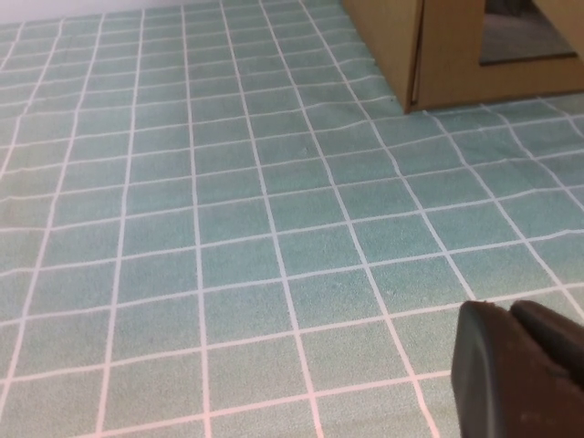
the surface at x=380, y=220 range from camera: 342 mm
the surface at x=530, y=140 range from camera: 399 mm
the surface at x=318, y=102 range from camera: 462 mm
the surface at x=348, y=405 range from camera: 246 mm
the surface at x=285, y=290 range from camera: 301 mm
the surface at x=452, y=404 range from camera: 243 mm
